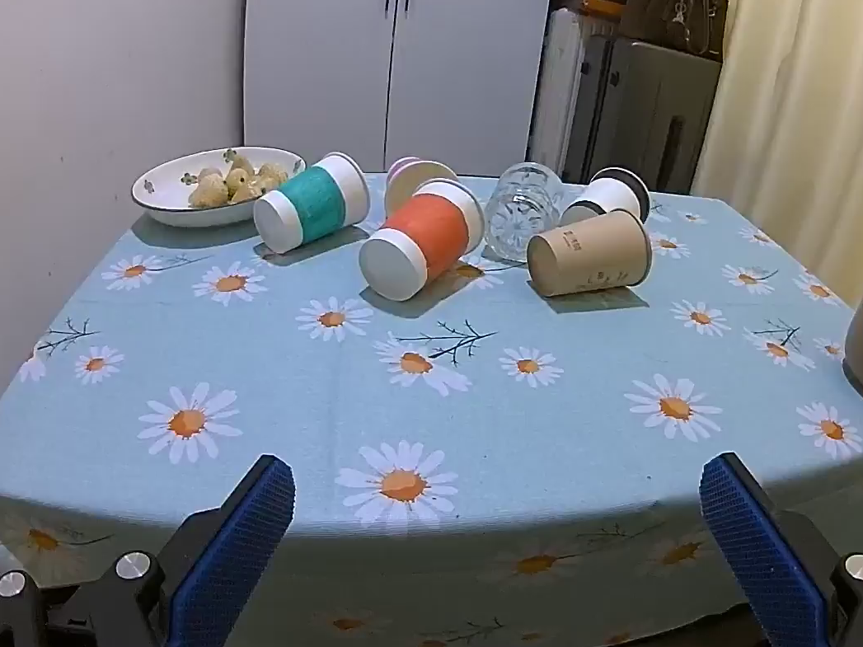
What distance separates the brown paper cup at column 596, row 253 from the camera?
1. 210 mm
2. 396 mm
2.
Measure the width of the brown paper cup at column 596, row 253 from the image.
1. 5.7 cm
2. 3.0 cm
1.
